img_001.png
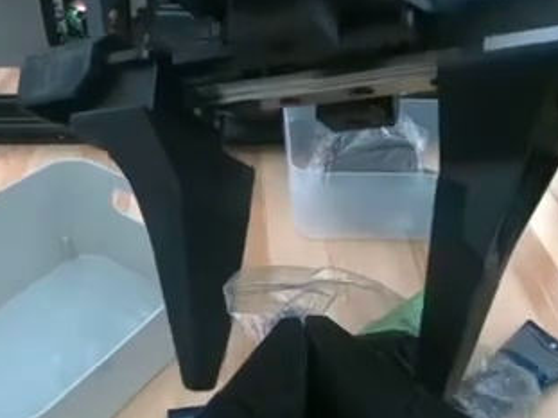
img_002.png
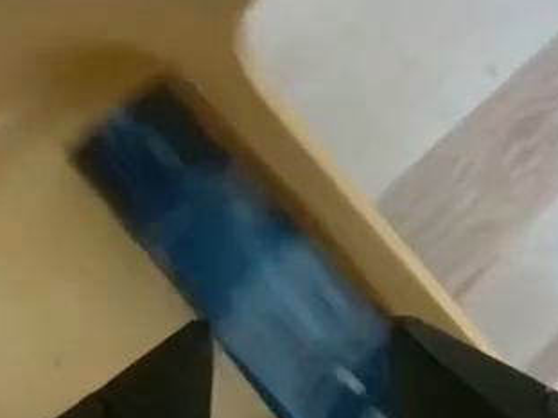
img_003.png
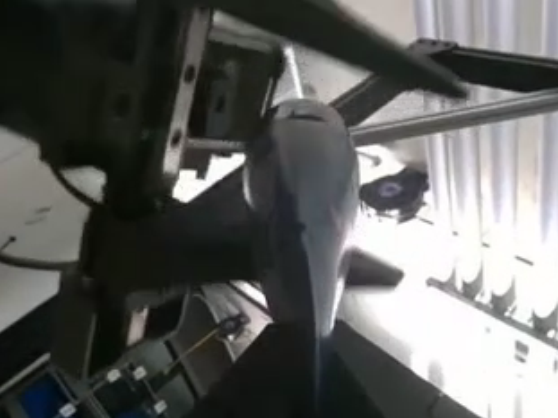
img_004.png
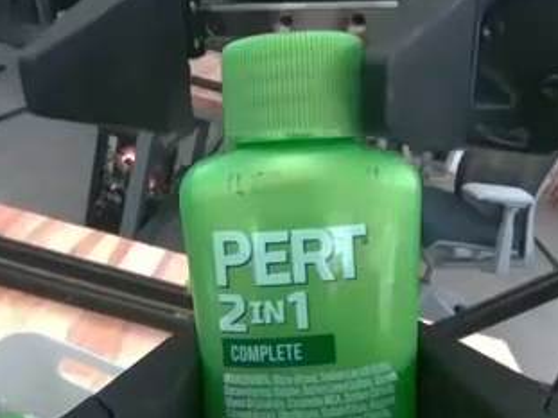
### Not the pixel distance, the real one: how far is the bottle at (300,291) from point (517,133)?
About 8.5 centimetres.

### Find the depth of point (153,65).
About 14.5 centimetres.

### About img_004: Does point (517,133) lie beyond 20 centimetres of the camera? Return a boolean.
False

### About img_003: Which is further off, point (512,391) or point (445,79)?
Point (512,391).

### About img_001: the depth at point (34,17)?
About 327.5 centimetres.

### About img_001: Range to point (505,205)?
About 11.9 centimetres.

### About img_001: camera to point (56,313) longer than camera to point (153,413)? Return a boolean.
True

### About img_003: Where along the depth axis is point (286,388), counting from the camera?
About 7.6 centimetres.

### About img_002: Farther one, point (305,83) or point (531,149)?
Point (531,149).

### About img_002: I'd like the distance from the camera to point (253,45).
About 16.3 centimetres.

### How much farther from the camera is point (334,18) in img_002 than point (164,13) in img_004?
2.3 centimetres.

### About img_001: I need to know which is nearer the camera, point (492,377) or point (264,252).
Point (492,377).

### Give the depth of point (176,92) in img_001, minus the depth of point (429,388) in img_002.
7.3 centimetres.

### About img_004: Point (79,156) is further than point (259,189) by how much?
About 336.5 centimetres.

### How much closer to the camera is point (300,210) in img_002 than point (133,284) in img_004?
53.6 centimetres.

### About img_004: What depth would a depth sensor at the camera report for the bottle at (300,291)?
About 8.1 centimetres.

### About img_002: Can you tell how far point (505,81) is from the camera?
About 19.5 centimetres.

